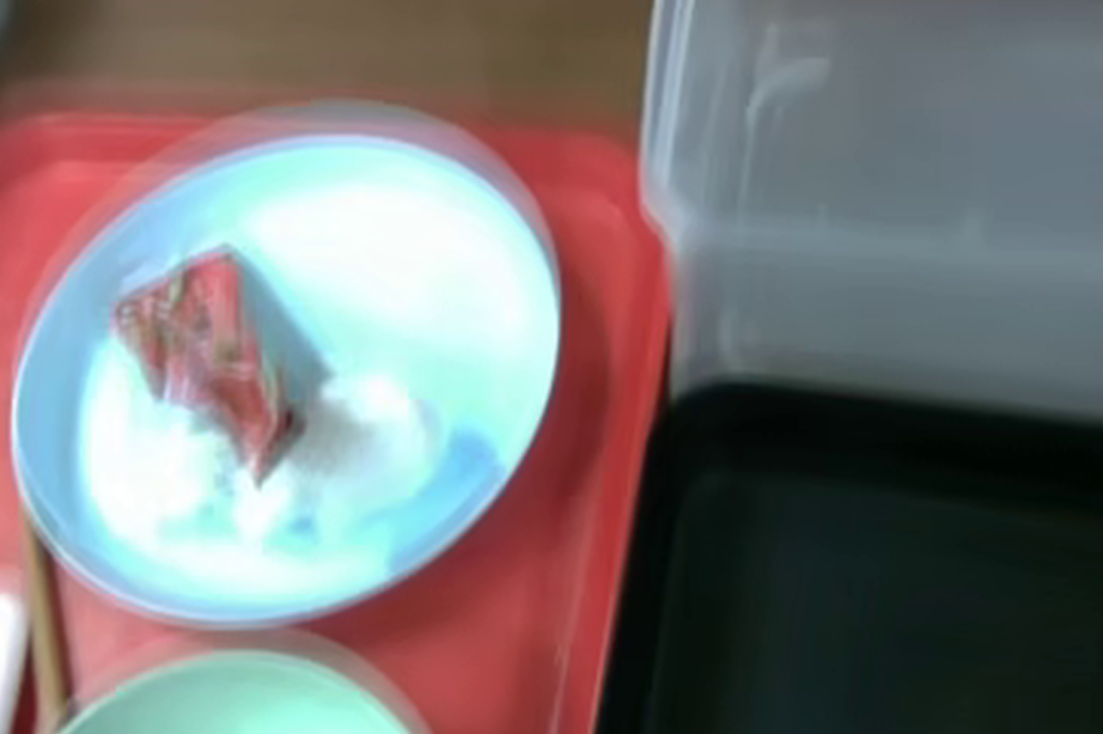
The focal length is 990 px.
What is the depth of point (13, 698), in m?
0.300
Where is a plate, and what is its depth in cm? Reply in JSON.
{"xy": [379, 226], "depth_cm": 35.7}
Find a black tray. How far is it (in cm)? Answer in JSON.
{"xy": [955, 598], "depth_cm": 27.5}
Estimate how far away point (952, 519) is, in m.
0.286
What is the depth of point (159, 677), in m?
0.251
